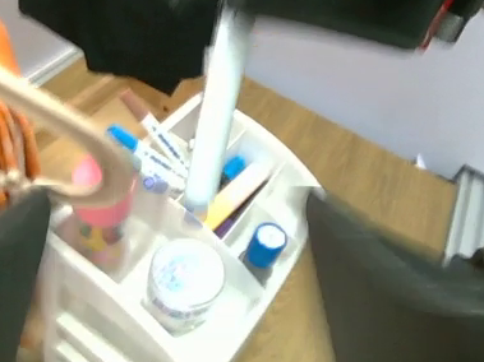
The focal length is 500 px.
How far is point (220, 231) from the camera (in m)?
0.459
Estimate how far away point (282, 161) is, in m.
0.500
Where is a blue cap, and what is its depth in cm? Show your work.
Location: (268, 240)
Edges: (255, 266), (276, 224)
Apparent size = sqrt((276 - 255)**2 + (266 - 224)**2) = 47 px
True size ~ 4.0 cm
Distance = focal length * true size / apparent size = 500 * 4.0 / 47 = 42.6 cm
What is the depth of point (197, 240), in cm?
43.3
